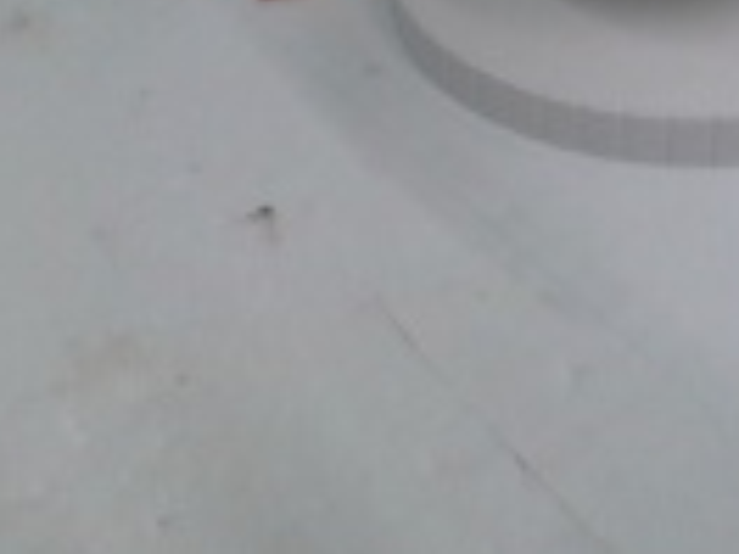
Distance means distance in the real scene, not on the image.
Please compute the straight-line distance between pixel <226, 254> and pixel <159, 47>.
89 mm.
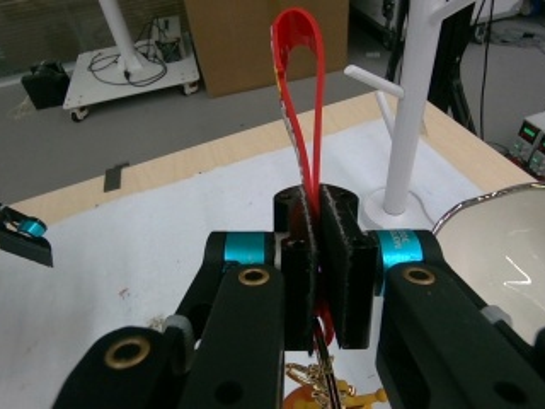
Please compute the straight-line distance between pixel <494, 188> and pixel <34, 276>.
469 mm.
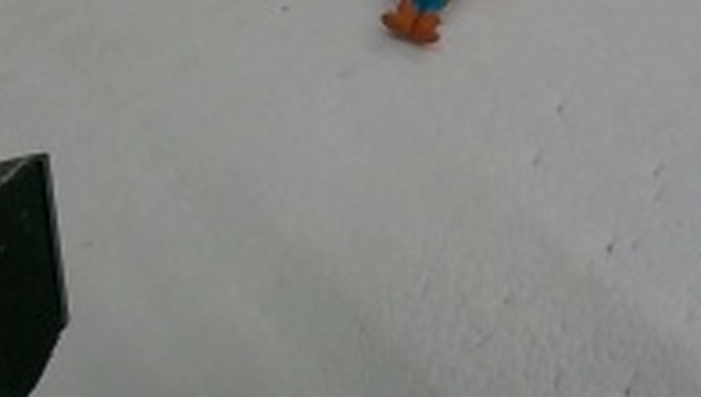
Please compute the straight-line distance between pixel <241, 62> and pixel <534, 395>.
112 mm.
